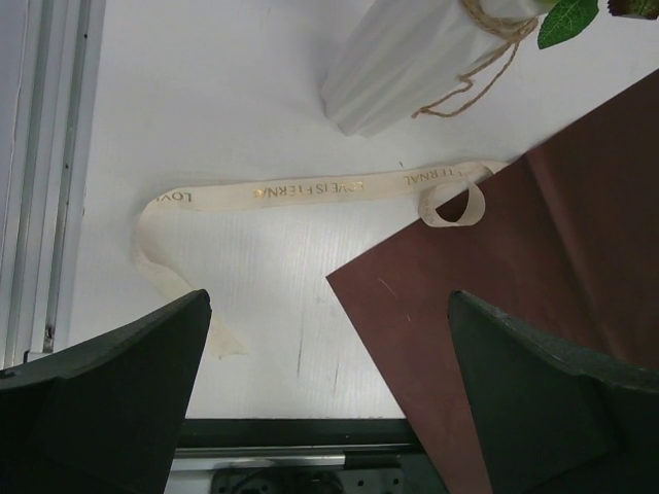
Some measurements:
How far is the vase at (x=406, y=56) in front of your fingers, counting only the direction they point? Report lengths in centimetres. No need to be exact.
17cm.

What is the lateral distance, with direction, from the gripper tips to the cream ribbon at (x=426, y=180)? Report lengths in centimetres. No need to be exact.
Right by 10cm.

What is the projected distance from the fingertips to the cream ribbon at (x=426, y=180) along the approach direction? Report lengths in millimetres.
251mm.

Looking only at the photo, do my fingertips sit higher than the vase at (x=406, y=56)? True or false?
False.

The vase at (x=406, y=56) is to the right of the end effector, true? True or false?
True.

